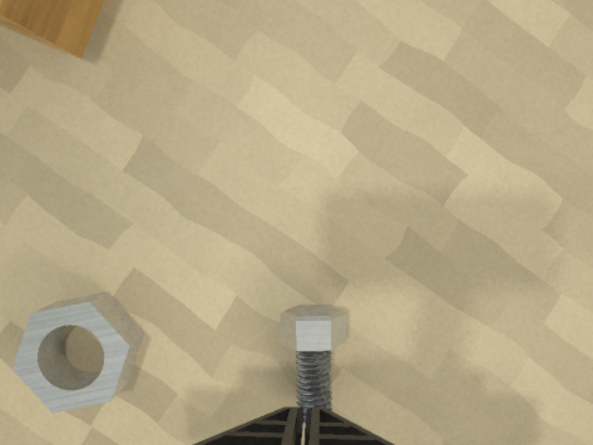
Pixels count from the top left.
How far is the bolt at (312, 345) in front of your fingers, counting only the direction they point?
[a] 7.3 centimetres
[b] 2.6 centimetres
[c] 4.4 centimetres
[b]

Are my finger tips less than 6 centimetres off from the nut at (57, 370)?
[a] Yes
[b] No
[b]

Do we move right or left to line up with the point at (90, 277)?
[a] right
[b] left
[b]

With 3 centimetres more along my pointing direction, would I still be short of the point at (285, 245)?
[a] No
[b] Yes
[b]

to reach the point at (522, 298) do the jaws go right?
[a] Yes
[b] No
[a]

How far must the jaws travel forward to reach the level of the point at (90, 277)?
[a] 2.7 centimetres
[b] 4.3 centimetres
[b]

